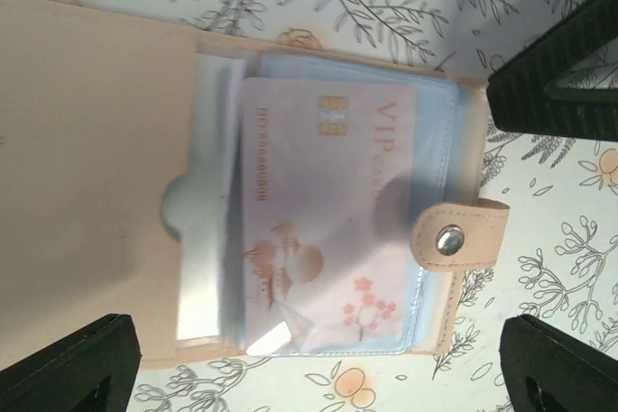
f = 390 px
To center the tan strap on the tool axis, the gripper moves 5 cm right and 1 cm up.
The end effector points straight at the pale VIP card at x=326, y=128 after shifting 0 cm right and 4 cm up.
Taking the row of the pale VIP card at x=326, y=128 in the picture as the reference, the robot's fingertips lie below it.
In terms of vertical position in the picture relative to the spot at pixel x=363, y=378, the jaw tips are further up.
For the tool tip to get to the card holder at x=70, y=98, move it 7 cm left, 5 cm up and 4 cm forward.
